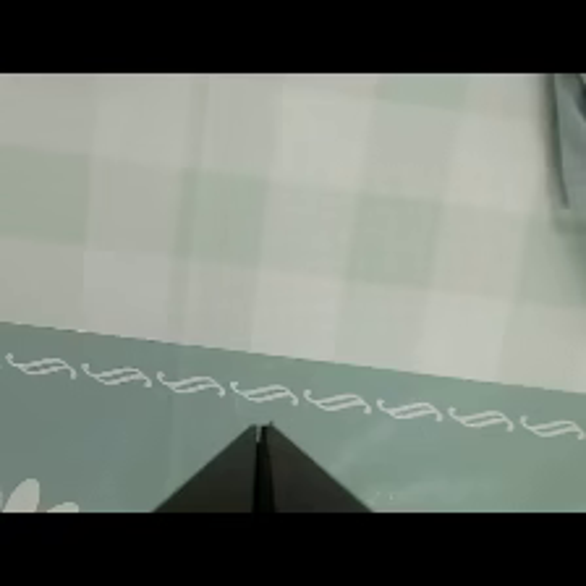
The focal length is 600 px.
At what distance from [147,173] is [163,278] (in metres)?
0.049

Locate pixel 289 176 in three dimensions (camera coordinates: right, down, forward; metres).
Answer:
(0.016, -0.069, 0.277)

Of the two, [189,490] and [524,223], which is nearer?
[189,490]

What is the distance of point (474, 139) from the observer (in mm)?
275

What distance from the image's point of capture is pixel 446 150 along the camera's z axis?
0.905ft

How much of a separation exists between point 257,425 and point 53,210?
14.2cm

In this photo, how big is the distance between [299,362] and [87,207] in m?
0.124

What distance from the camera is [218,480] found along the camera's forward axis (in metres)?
0.148

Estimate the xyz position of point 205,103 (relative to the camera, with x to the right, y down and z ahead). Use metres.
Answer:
(-0.022, -0.100, 0.269)

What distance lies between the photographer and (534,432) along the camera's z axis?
0.305 metres

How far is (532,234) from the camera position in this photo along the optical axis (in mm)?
285

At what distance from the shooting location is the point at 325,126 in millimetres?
272

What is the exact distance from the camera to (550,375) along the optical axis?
299mm

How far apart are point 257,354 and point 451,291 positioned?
9.8 centimetres

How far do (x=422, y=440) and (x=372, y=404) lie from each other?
0.033m

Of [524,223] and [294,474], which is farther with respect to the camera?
[524,223]

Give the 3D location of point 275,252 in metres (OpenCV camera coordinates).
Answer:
(0.010, -0.035, 0.284)

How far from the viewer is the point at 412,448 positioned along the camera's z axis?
1.000 ft

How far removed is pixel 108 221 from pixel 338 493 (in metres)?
0.186

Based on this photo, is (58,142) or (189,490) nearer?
(189,490)

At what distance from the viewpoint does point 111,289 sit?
285 mm
